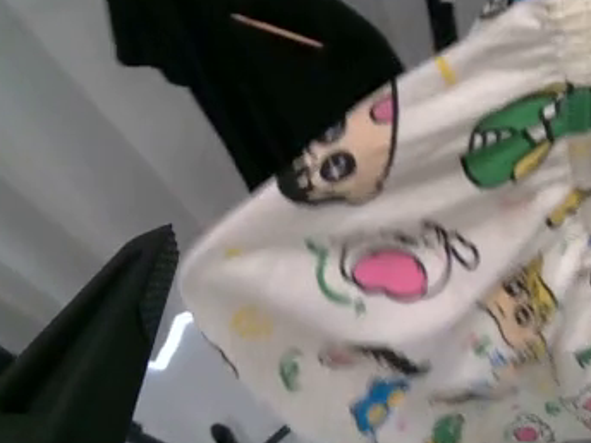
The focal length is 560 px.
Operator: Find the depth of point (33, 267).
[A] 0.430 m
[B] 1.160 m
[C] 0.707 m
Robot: [B]
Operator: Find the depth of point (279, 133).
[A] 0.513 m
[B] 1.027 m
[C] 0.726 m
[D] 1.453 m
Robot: [C]
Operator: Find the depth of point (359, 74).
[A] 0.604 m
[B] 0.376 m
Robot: [A]
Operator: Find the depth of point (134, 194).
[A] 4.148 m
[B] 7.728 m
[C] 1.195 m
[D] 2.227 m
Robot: [C]
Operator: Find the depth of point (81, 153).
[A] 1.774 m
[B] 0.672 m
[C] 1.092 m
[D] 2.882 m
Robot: [C]
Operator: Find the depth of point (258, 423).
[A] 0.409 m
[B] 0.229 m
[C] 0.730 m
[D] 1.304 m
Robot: [D]
